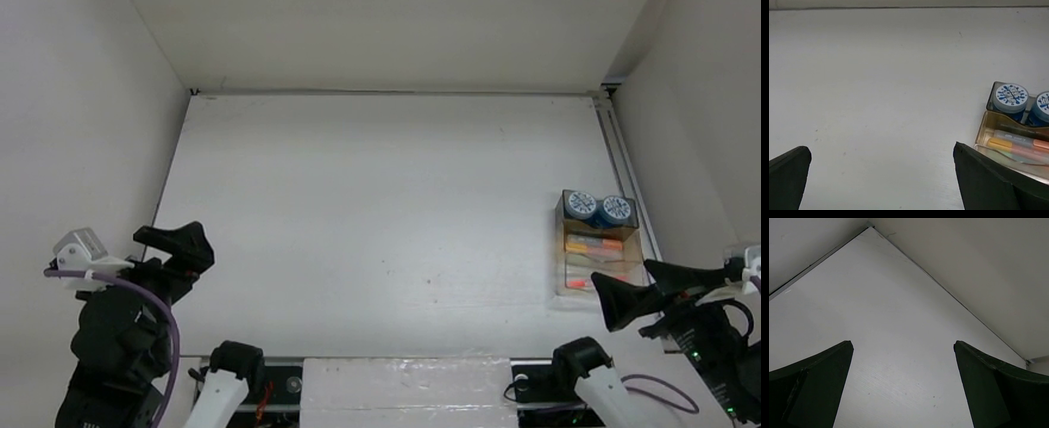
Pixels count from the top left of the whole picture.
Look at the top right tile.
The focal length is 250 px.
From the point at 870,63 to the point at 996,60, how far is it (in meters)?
0.34

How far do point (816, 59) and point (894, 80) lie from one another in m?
0.28

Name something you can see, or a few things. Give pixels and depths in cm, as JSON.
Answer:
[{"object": "markers", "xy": [1024, 143], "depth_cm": 50.7}]

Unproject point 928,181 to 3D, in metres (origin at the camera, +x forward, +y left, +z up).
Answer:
(0.508, -0.038, -0.156)

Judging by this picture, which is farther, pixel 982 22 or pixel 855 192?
pixel 982 22

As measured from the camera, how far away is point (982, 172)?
0.346 ft

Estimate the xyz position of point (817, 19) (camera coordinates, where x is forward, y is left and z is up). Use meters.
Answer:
(0.897, 0.326, 0.306)

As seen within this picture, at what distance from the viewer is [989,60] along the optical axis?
2.200 feet

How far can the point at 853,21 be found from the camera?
857 millimetres

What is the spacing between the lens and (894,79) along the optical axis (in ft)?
2.22

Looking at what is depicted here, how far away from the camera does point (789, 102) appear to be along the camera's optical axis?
0.69 m

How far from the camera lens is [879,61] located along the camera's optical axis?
0.73 metres

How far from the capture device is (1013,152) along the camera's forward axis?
1.636ft

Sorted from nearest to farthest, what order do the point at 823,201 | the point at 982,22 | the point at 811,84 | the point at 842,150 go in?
the point at 823,201, the point at 842,150, the point at 811,84, the point at 982,22

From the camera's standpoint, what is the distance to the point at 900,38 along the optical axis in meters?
0.77

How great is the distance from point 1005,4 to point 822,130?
2.127 ft

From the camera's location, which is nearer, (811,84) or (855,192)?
(855,192)

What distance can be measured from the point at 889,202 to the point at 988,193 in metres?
0.43
